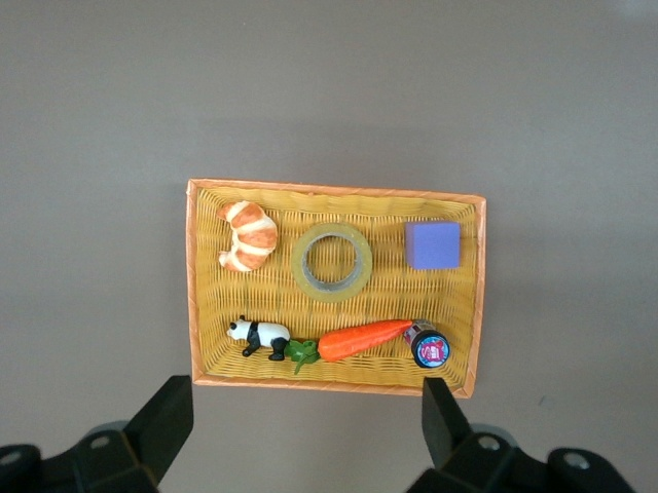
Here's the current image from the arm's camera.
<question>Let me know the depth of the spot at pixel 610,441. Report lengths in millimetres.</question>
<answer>roughly 641 millimetres</answer>
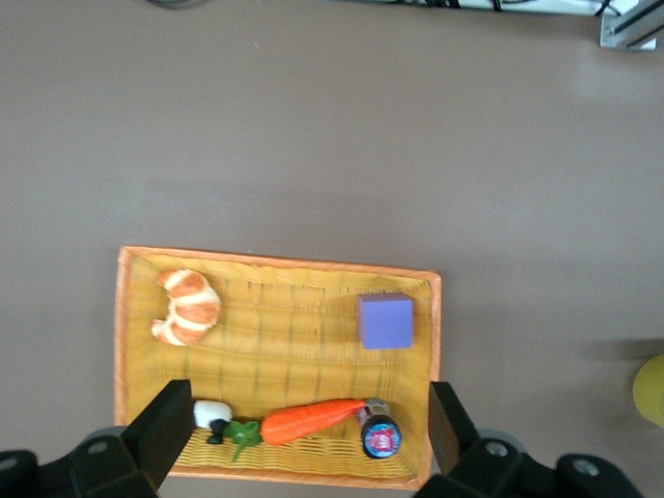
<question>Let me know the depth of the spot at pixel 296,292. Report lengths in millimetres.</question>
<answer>roughly 557 millimetres</answer>
